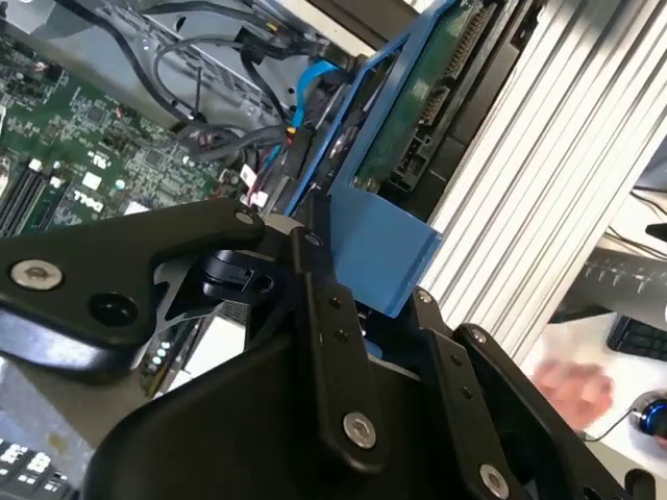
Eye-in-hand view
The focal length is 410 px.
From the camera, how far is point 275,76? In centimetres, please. About 30.5 cm
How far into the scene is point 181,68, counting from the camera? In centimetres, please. About 38.2 cm
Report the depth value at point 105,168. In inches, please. About 14.7 in
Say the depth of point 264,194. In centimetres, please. About 34.8 cm
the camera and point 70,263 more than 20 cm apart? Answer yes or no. No
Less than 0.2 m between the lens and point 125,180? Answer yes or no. No
